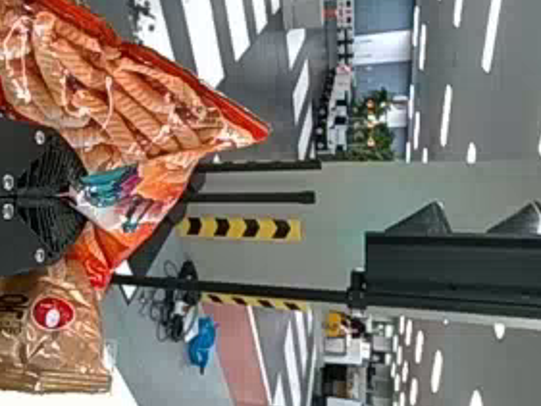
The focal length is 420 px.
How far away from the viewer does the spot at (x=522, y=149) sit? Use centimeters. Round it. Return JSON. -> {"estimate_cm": 451}
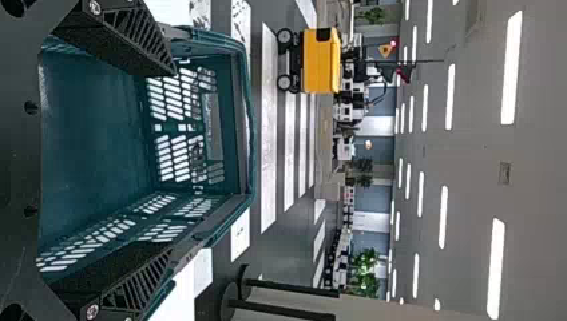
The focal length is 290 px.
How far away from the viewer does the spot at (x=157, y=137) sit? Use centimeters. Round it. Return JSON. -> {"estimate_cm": 39}
